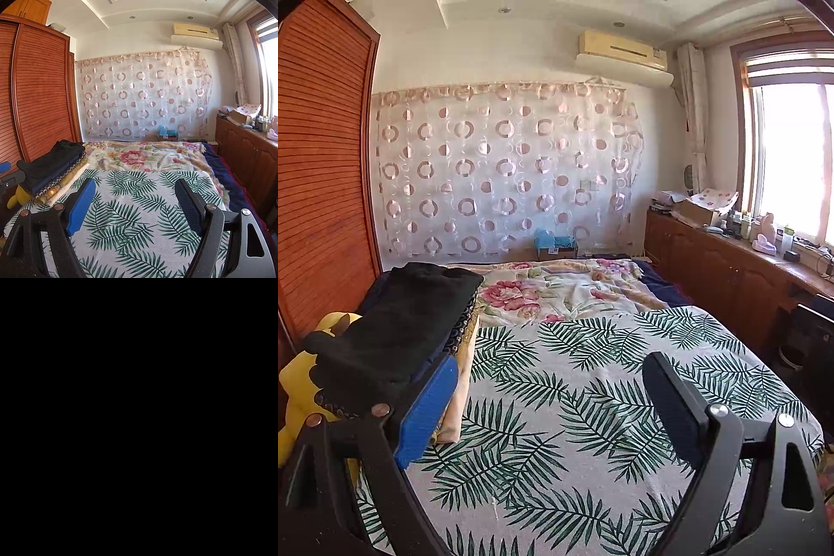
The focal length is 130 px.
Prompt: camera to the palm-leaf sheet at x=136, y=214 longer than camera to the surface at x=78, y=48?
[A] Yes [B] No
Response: B

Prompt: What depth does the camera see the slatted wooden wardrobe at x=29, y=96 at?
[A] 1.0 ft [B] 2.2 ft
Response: B

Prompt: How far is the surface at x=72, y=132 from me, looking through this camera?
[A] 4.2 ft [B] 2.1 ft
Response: A

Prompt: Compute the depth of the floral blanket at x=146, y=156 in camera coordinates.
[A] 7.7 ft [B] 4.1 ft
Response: B

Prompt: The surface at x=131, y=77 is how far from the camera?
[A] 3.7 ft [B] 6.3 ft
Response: B

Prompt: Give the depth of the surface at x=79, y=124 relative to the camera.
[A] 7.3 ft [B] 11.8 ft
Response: A

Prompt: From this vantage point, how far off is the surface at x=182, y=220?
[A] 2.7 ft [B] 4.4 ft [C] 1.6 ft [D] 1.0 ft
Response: D

